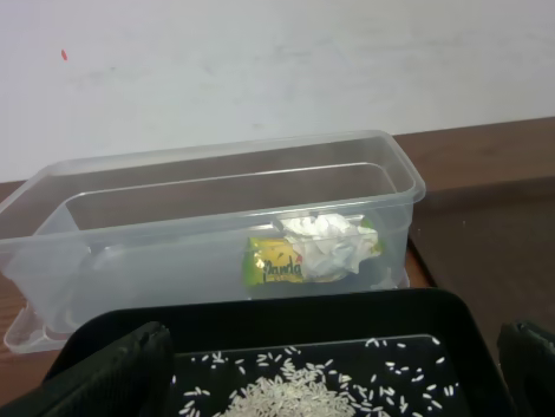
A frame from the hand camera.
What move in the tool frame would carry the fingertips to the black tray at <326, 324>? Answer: 0.5 cm left, then 13.1 cm down, then 14.4 cm forward
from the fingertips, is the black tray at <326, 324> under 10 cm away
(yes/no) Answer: no
